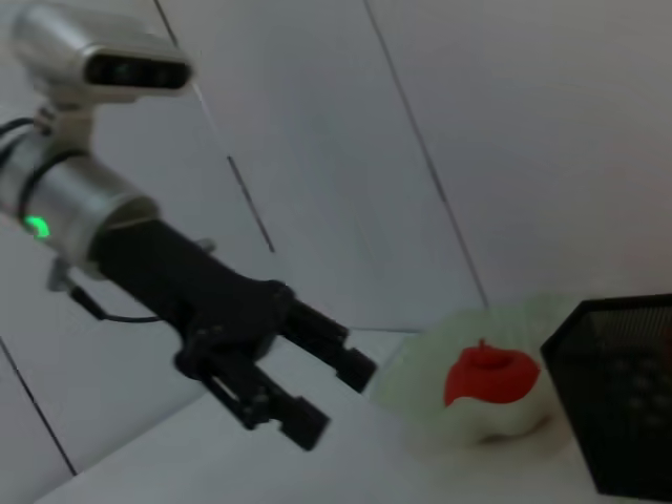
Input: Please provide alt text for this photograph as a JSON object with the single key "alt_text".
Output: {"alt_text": "A robotic arm with a two-fingered gripper reaches over a white surface towards a red and pale object beside a black container."}
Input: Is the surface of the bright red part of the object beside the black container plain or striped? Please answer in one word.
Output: Plain
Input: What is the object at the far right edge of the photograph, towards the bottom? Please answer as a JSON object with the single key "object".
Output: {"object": "black basket or container"}
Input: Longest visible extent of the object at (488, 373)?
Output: From one end to the other, the object at (488, 373) is roughly 7.4 cm.
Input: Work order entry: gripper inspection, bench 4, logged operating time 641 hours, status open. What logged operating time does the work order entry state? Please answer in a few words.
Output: 641 hours
